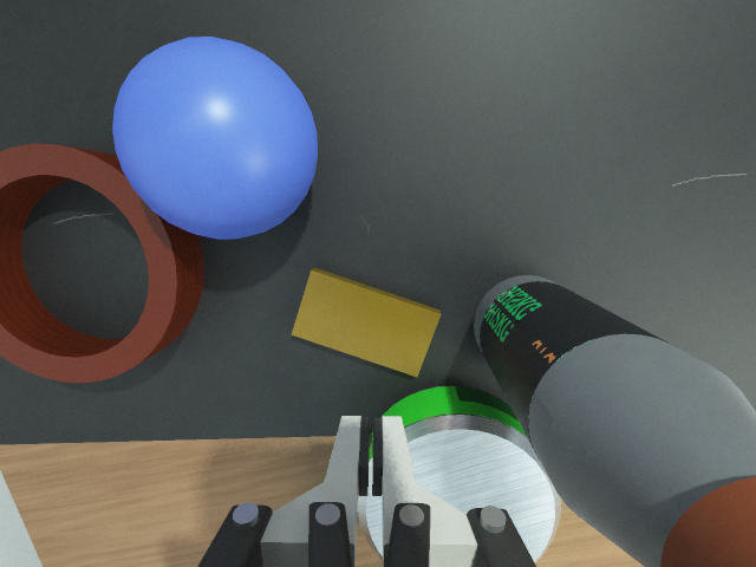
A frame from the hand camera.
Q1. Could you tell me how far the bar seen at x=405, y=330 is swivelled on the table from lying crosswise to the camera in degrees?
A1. 19 degrees

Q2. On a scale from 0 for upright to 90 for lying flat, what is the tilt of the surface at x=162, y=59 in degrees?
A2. 50 degrees

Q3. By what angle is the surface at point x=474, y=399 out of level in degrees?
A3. 90 degrees

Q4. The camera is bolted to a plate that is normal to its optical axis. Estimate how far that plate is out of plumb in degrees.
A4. 78 degrees

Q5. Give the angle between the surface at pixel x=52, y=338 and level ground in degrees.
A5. 90 degrees

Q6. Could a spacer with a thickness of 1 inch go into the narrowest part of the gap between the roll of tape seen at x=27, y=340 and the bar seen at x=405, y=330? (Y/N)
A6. Y

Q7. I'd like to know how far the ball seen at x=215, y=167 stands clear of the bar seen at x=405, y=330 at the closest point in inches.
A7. 1 inch

